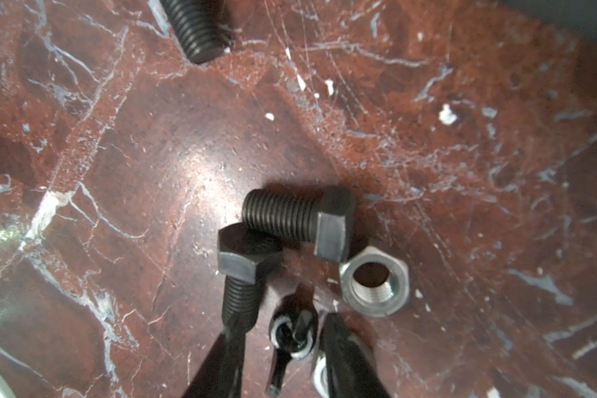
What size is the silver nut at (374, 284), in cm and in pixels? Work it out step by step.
Real span ≈ 2.5 cm
Endpoints: (372, 245), (376, 317)
Span in the image = sqrt((376 - 372)^2 + (317 - 245)^2) = 72 px
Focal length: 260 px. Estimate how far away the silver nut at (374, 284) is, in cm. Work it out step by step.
Depth = focal length * real span / span in the image = 260 * 2.5 / 72 = 9.0 cm
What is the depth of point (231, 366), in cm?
7.1
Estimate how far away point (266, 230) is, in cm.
9.6
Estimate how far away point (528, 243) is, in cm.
9.1
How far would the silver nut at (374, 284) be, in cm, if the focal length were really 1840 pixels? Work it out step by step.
Depth = focal length * real span / span in the image = 1840 * 2.5 / 72 = 63.9 cm
